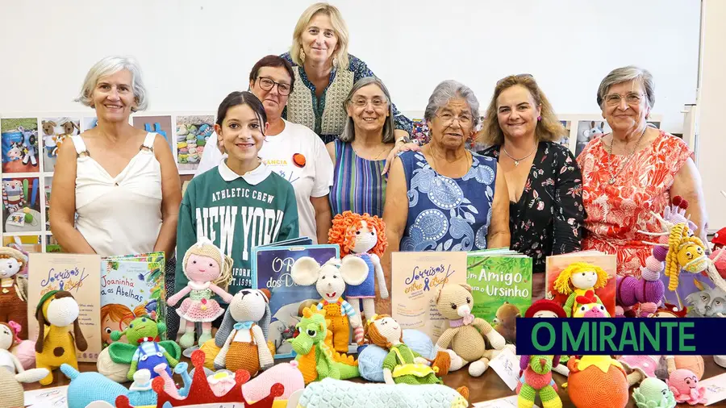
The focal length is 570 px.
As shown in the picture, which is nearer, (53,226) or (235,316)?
(235,316)

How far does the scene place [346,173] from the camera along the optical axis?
8.16 ft

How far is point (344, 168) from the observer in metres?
2.50

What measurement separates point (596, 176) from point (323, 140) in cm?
122

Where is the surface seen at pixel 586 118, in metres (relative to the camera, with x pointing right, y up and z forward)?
(1.27, 0.49, 3.26)

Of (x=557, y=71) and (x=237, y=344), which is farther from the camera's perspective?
(x=557, y=71)

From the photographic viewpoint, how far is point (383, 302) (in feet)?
6.16

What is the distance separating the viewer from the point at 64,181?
6.96 feet

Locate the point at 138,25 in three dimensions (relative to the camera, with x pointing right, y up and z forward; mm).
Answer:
(-1396, 1111, 3564)

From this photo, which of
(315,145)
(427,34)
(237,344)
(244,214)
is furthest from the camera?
(427,34)

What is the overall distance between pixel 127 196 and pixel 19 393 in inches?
33.9

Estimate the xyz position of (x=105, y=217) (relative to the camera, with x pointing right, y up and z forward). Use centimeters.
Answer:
(-97, -5, 215)

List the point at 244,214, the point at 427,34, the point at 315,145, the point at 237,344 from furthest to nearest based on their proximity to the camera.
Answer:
the point at 427,34
the point at 315,145
the point at 244,214
the point at 237,344

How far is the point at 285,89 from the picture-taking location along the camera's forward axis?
2.39m

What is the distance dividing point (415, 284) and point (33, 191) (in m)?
2.46

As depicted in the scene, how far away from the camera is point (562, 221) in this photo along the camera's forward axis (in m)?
2.29

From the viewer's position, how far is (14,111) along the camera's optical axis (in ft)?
10.7

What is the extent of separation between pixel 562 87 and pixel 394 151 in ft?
6.53

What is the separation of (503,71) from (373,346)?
2726mm

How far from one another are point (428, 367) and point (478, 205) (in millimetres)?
876

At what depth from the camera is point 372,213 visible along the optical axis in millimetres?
2445

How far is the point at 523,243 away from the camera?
235cm

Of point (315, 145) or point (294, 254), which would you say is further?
point (315, 145)
